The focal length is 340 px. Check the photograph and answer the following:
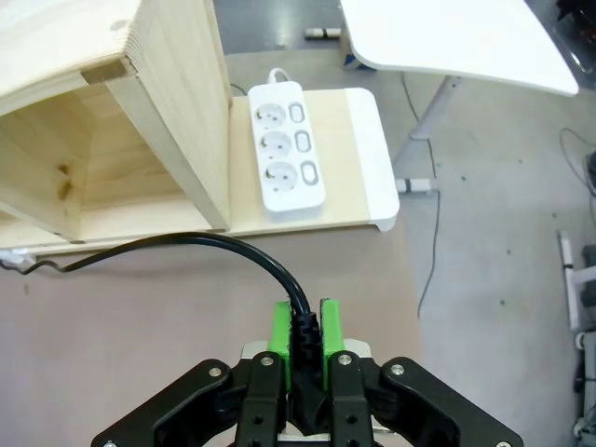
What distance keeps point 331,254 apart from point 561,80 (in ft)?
2.388

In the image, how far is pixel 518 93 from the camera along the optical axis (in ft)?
5.366

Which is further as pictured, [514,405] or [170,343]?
[514,405]

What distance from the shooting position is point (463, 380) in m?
1.202

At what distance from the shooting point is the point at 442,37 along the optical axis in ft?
1.899

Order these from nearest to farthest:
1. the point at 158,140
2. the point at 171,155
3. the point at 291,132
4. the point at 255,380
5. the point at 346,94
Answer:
the point at 255,380 < the point at 158,140 < the point at 171,155 < the point at 291,132 < the point at 346,94

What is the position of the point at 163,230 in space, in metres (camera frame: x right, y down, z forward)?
(-0.158, 0.000, 0.373)

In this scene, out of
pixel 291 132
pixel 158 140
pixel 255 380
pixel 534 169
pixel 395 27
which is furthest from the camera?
pixel 534 169

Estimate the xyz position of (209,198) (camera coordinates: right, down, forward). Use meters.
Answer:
(-0.078, -0.028, 0.289)

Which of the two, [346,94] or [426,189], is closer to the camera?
[346,94]

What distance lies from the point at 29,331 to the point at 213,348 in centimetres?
31.4

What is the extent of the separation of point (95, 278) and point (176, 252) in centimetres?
13.3

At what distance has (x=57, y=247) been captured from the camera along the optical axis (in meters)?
0.370

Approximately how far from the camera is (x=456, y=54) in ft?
1.863

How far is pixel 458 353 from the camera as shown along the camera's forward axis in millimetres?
1234

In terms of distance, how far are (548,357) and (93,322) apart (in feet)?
5.781

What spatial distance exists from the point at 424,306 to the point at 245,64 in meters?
1.474

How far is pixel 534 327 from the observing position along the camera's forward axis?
126.1 cm

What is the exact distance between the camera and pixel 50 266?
41.7 cm

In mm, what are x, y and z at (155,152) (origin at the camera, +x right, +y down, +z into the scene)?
(-91, -50, 197)

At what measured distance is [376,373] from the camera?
0.100 meters

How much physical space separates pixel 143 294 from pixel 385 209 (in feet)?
1.092
